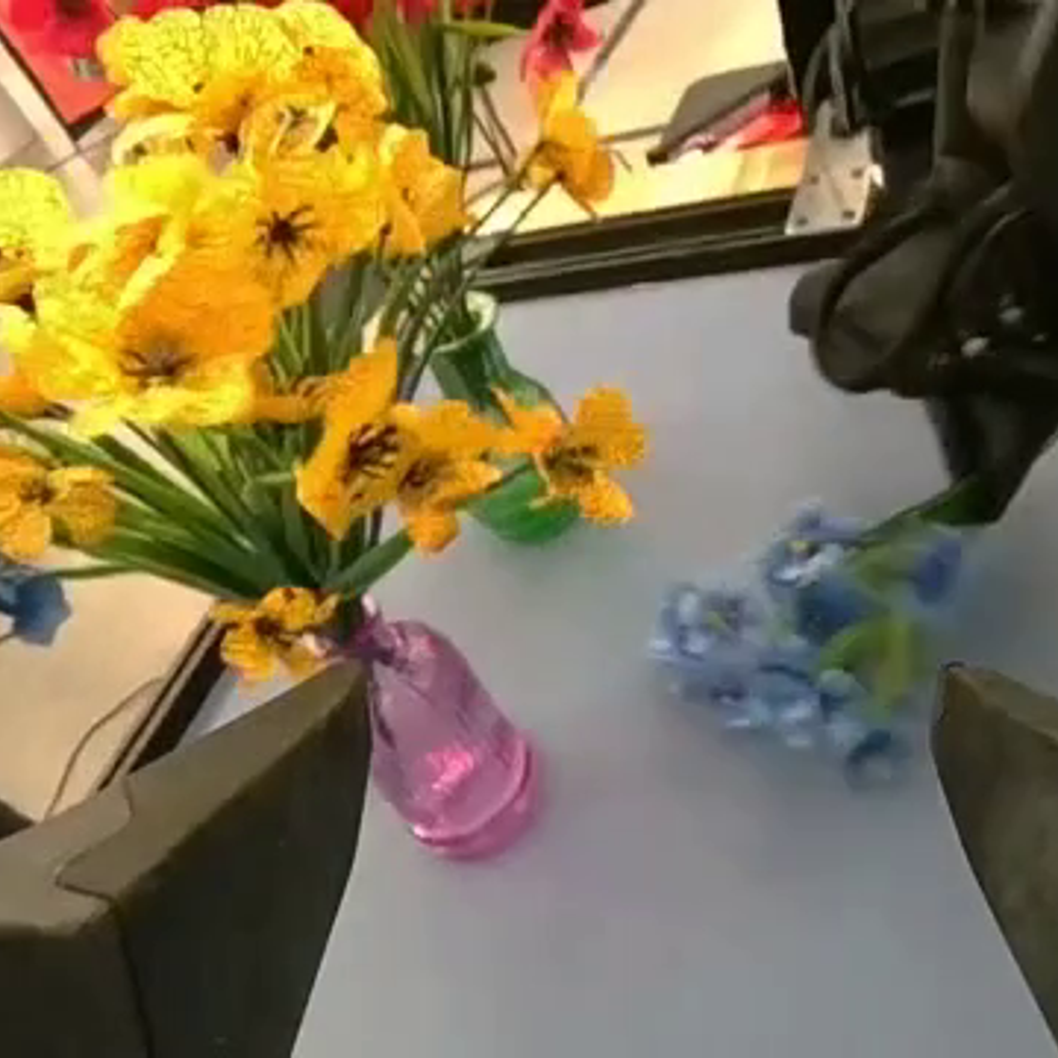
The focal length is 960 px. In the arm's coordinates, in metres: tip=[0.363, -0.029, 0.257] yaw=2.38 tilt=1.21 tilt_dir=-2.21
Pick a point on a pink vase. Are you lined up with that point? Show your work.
Pink vase: pixel (445, 747)
Where the gripper would land, going straight down: below the image
Gap right in the image ≈ -0.125 m
Gap up in the image ≈ 0.157 m
Image right, in the arm's axes = (cos(yaw), sin(yaw)) = (cos(2.38), sin(2.38)) = (-0.724, 0.690)
Image up, in the arm's axes = (-sin(yaw), cos(yaw)) = (-0.690, -0.724)
Move = gap right · image right + gap up · image up = -0.125 · (-0.724, 0.690) + 0.157 · (-0.690, -0.724) = (-0.018, -0.200) m
Target = tip + move = (0.363, -0.029) + (-0.018, -0.200) = (0.345, -0.229) m
Distance to move = √((-0.018)² + (-0.200)²) = 0.201 m
Lined up (within 0.02 m)? 0.201 ≥ 0.02, so no
